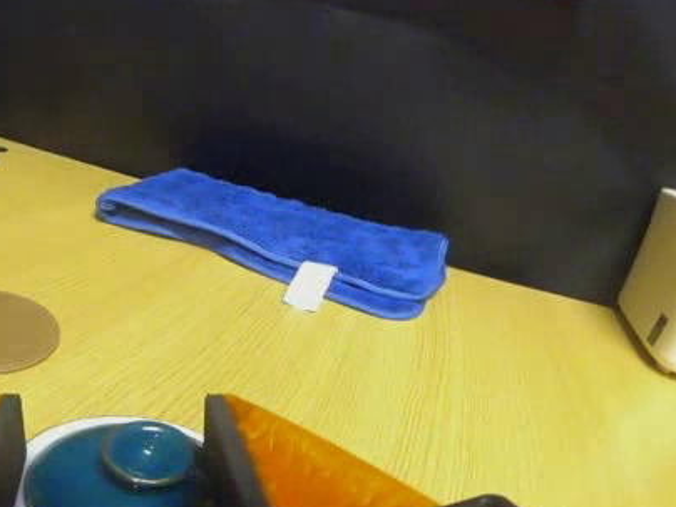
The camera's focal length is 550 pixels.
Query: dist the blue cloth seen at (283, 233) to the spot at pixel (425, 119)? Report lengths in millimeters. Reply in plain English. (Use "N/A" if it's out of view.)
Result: They're about 204mm apart.
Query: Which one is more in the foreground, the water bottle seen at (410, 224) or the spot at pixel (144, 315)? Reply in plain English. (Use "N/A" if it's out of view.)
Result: N/A
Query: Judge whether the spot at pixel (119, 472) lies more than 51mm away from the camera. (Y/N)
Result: Y
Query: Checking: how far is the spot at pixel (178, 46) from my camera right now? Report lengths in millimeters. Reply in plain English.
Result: About 561mm from the camera.
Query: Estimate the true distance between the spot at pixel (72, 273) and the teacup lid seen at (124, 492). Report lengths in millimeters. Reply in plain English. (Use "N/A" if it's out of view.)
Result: They're about 298mm apart.
